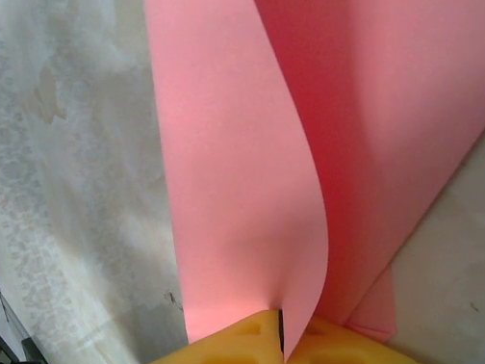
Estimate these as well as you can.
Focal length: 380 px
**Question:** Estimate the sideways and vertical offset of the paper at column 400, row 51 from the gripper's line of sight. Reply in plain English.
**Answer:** Just 0.7 inches right and 2.6 inches up.

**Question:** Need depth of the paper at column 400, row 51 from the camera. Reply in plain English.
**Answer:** About 2.2 inches from the camera.

